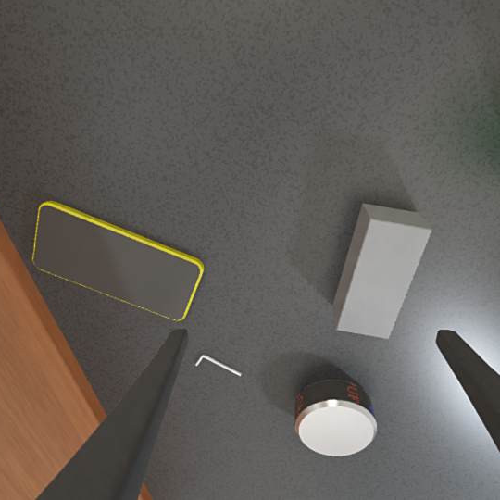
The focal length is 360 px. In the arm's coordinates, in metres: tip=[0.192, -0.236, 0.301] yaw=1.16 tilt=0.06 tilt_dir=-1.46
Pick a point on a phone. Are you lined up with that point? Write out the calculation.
Phone: pixel (115, 261)
Where the gripper would land: (301, 170)
Gap right in the picture ≈ -0.170 m
Gap up in the picture ≈ -0.084 m
Picture right, in the arm's axes = (cos(yaw), sin(yaw)) = (cos(1.16), sin(1.16)) = (0.399, 0.917)
Picture up, in the arm's axes = (-sin(yaw), cos(yaw)) = (-0.917, 0.399)
Move = gap right · picture right + gap up · picture up = -0.170 · (0.399, 0.917) + (-0.084) · (-0.917, 0.399) = (0.009, -0.189) m
Goal = tip + move = (0.192, -0.236) + (0.009, -0.189) = (0.201, -0.425) m
Distance to move = √(0.009² + (-0.189)²) = 0.189 m
Lined up (within 0.02 m)? 0.189 ≥ 0.02, so no
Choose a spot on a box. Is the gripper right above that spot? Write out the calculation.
Box: pixel (379, 269)
Where the gripper would land: (301, 170)
Gap right in the picture ≈ 0.063 m
Gap up in the picture ≈ -0.070 m
Picture right, in the arm's axes = (cos(yaw), sin(yaw)) = (cos(1.16), sin(1.16)) = (0.399, 0.917)
Picture up, in the arm's axes = (-sin(yaw), cos(yaw)) = (-0.917, 0.399)
Move = gap right · picture right + gap up · picture up = 0.063 · (0.399, 0.917) + (-0.070) · (-0.917, 0.399) = (0.089, 0.030) m
Goal = tip + move = (0.192, -0.236) + (0.089, 0.030) = (0.281, -0.206) m
Distance to move = √(0.089² + 0.030²) = 0.094 m
Lined up (within 0.02 m)? 0.094 ≥ 0.02, so no
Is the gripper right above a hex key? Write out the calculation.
Hex key: pixel (218, 363)
Where the gripper would land: (301, 170)
Gap right in the picture ≈ -0.084 m
Gap up in the picture ≈ -0.209 m
Picture right, in the arm's axes = (cos(yaw), sin(yaw)) = (cos(1.16), sin(1.16)) = (0.399, 0.917)
Picture up, in the arm's axes = (-sin(yaw), cos(yaw)) = (-0.917, 0.399)
Move = gap right · picture right + gap up · picture up = -0.084 · (0.399, 0.917) + (-0.209) · (-0.917, 0.399) = (0.158, -0.160) m
Goal = tip + move = (0.192, -0.236) + (0.158, -0.160) = (0.350, -0.396) m
Distance to move = √(0.158² + (-0.160)²) = 0.225 m
Lined up (within 0.02 m)? 0.225 ≥ 0.02, so no
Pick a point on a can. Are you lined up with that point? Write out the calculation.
Can: pixel (334, 418)
Where the gripper would land: (301, 170)
Gap right in the picture ≈ 0.040 m
Gap up in the picture ≈ -0.244 m
Picture right, in the arm's axes = (cos(yaw), sin(yaw)) = (cos(1.16), sin(1.16)) = (0.399, 0.917)
Picture up, in the arm's axes = (-sin(yaw), cos(yaw)) = (-0.917, 0.399)
Move = gap right · picture right + gap up · picture up = 0.040 · (0.399, 0.917) + (-0.244) · (-0.917, 0.399) = (0.240, -0.061) m
Goal = tip + move = (0.192, -0.236) + (0.240, -0.061) = (0.432, -0.297) m
Distance to move = √(0.240² + (-0.061)²) = 0.248 m
Lined up (within 0.02 m)? 0.248 ≥ 0.02, so no
